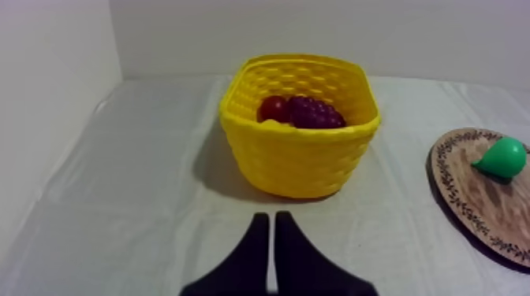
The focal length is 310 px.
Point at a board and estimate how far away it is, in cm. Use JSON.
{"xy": [484, 201], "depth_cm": 34.5}
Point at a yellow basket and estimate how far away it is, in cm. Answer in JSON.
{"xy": [296, 161], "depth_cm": 32.6}
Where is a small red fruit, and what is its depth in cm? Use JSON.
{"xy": [273, 110], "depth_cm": 47.9}
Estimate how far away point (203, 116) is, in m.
0.539
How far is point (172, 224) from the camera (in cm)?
34.9
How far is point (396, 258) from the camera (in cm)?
30.0
